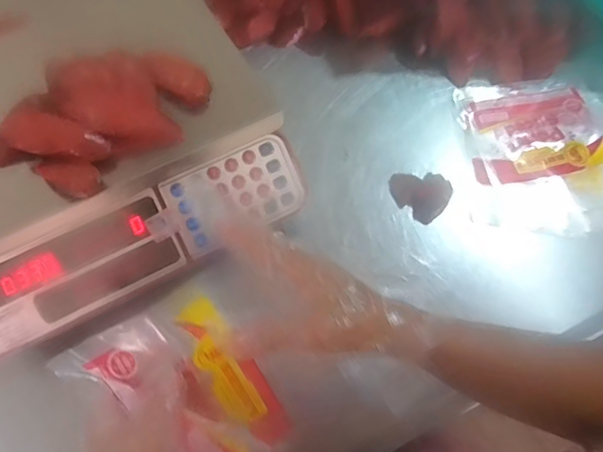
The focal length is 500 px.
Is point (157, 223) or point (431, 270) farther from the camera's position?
point (431, 270)

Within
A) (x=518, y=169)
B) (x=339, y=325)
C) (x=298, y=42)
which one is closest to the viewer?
(x=339, y=325)

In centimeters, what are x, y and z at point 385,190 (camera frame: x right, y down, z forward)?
(9.4, -4.1, 57.8)

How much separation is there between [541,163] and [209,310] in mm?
435

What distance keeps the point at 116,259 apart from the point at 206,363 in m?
0.163

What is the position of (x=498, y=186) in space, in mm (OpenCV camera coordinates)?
(225, -46, 600)

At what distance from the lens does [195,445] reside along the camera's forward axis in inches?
13.65

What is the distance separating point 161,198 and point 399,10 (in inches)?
15.27

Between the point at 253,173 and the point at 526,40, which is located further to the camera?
the point at 526,40

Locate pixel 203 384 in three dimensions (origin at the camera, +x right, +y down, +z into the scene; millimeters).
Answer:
(-72, 115, 360)

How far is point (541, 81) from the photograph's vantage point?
0.654m

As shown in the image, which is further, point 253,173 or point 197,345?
point 253,173

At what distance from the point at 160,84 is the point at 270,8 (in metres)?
0.248

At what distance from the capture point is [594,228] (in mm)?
566

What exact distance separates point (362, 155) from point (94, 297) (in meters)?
0.336

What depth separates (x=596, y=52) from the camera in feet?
2.167

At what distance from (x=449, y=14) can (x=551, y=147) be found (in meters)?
0.199

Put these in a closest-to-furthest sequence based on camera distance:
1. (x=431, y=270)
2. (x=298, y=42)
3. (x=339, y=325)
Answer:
(x=339, y=325), (x=431, y=270), (x=298, y=42)

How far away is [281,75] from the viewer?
641 millimetres

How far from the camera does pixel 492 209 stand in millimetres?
584

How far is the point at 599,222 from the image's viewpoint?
1.863 ft

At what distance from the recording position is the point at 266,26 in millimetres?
653

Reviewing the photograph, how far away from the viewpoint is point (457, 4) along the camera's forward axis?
60.2 centimetres
